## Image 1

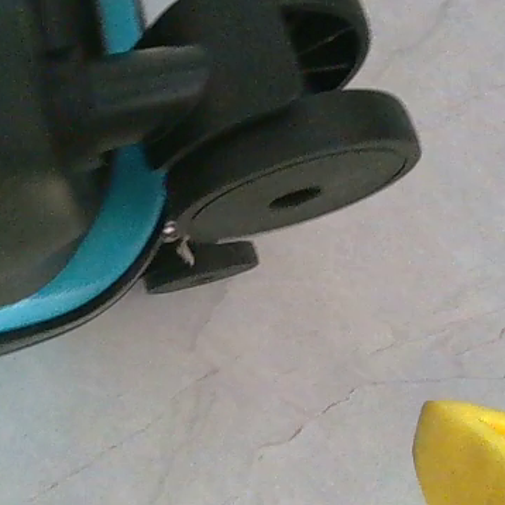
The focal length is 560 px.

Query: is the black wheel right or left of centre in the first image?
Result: Right
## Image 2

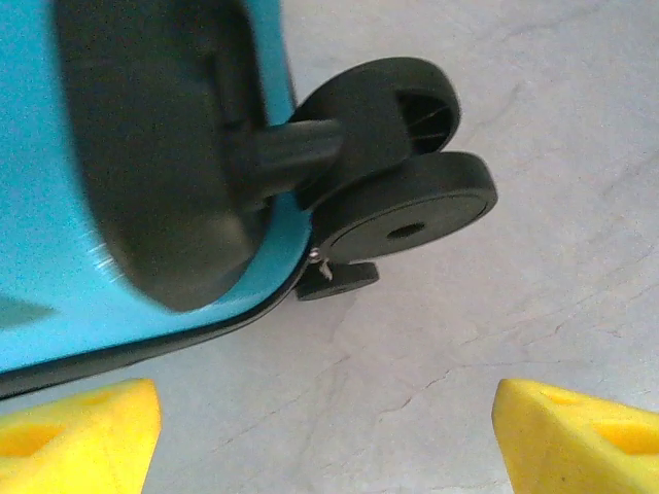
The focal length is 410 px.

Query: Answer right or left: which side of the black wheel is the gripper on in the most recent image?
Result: Left
